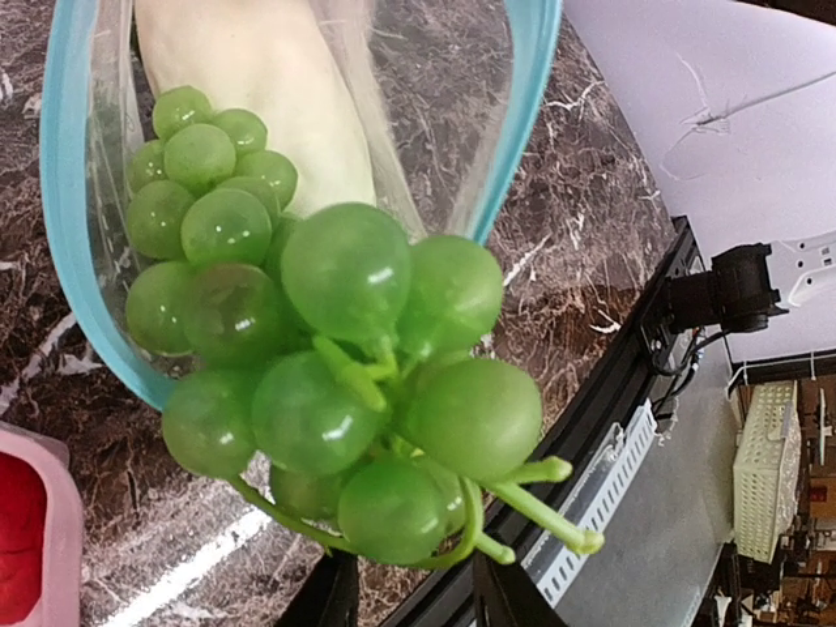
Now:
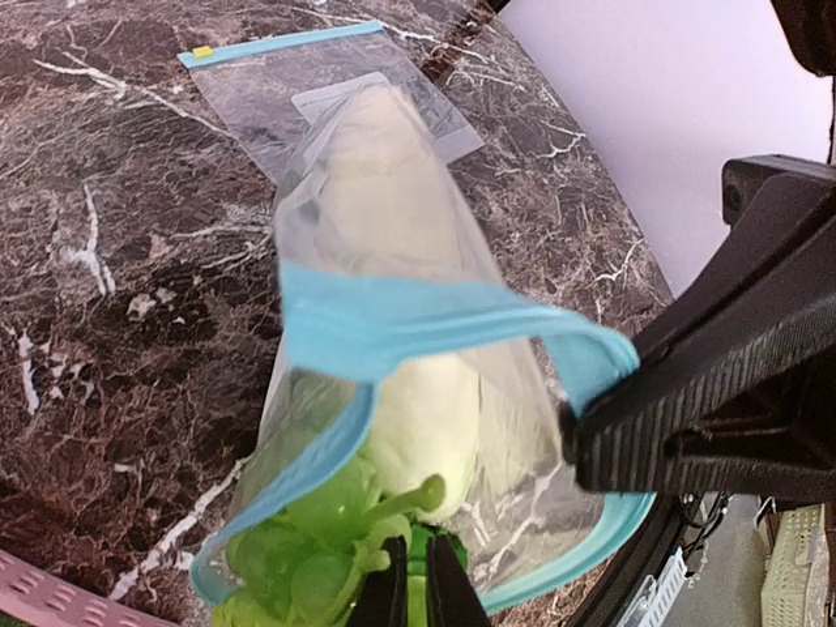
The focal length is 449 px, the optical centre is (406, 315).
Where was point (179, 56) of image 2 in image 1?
out of view
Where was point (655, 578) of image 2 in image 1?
[622, 426]
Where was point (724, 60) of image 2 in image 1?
out of view
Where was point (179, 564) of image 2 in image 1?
[62, 369]
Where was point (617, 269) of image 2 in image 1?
[572, 101]
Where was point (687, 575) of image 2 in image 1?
[657, 431]
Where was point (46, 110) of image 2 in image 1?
out of view
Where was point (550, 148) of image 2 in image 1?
out of view
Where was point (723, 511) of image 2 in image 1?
[693, 367]
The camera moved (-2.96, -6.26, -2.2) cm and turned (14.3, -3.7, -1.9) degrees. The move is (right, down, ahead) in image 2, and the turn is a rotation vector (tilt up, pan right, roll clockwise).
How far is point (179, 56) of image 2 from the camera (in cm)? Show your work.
Match in image 1: out of view, so can't triangulate
Depth by eye ≈ 25.7 cm
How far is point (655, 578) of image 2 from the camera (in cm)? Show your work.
Match in image 1: (622, 426)
Lens distortion: too large to triangulate
Depth by eye ≈ 34.8 cm
